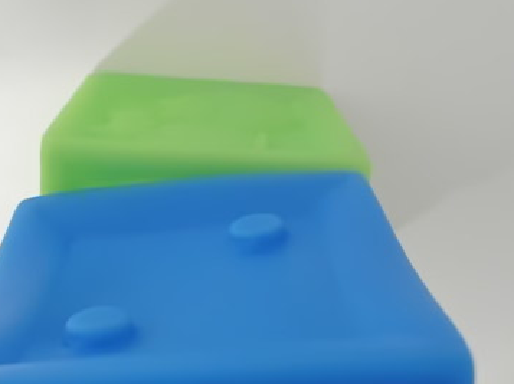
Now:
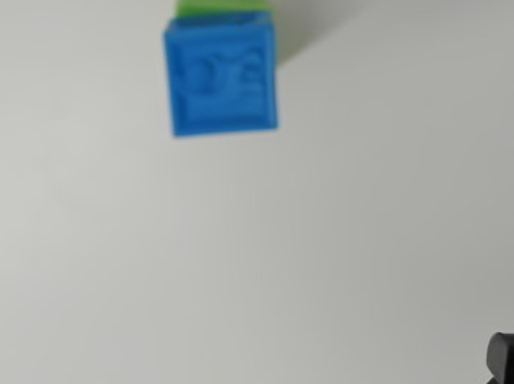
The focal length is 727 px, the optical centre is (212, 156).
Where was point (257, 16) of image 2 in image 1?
[337, 219]
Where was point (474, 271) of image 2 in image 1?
out of view
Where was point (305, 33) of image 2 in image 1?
[429, 177]
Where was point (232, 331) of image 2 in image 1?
out of view
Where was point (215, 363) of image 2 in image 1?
out of view
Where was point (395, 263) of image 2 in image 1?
out of view
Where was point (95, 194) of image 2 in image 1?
out of view
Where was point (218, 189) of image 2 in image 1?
out of view
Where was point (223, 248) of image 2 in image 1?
out of view
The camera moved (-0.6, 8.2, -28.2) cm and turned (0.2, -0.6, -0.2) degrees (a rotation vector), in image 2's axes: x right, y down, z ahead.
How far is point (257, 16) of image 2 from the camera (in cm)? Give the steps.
Match in image 1: (337, 219)
Lens distortion: small
Without the rotation = (337, 219) rotated by (-0.2, 0.6, 0.2) degrees = (345, 222)
Shift in y = 222 - 16 = 206 px
Pixels from centre = 222 - 156 = 66 px
Depth = (focal length * move down - pixels from centre * move ahead) / shift = (727 * 8.2 - 66 * (-28.2)) / 206 = (5961.4 - (-1861.2)) / 206 = 7822.6 / 206 = 38.0 cm
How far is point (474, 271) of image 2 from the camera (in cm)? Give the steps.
Match in image 1: out of view, so can't triangulate
Estimated depth ~ 50.0 cm
